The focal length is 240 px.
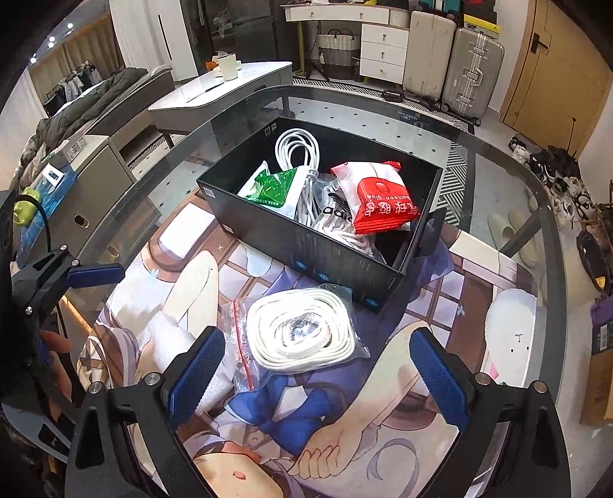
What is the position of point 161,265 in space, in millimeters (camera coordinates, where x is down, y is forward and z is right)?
(0, 215, -171)

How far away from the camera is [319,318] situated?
0.558 feet

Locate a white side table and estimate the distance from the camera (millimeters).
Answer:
[215, 92], 692 millimeters

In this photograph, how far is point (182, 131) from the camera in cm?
81.4

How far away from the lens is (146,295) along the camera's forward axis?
199 mm

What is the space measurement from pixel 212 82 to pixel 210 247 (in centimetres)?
109.7

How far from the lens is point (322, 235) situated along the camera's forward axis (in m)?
0.137

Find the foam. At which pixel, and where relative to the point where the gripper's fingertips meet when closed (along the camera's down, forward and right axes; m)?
[169,337], offset (0.023, 0.030, -0.124)

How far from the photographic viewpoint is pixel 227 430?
143mm

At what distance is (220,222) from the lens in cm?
21.5

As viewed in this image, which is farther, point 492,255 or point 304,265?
point 492,255

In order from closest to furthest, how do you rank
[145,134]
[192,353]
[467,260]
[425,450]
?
[192,353]
[425,450]
[467,260]
[145,134]

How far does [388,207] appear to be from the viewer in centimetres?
15.3

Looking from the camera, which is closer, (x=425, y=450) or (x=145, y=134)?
(x=425, y=450)

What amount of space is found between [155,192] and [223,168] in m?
0.241

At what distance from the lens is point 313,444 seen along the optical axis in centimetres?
14.0

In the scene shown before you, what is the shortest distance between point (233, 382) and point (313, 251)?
0.121 m

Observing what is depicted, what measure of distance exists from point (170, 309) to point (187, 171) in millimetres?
285

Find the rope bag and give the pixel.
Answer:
(303, 330)

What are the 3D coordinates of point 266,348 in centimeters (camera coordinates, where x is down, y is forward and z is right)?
(6.1, 16.2, -3.8)
